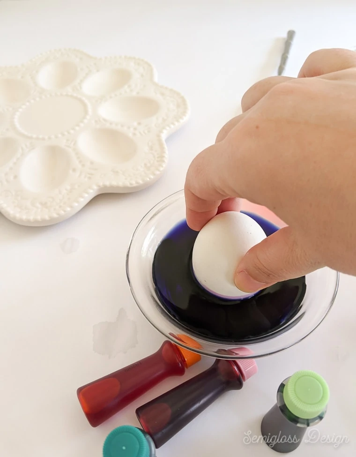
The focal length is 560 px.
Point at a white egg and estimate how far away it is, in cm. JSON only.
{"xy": [224, 252], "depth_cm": 30.6}
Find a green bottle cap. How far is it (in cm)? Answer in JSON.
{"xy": [306, 394], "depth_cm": 25.6}
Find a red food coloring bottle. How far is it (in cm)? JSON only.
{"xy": [134, 381], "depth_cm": 29.4}
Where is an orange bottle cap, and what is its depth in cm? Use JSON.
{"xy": [188, 353], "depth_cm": 30.1}
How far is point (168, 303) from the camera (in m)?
0.32
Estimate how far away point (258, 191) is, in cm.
24.9
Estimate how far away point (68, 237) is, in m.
0.37
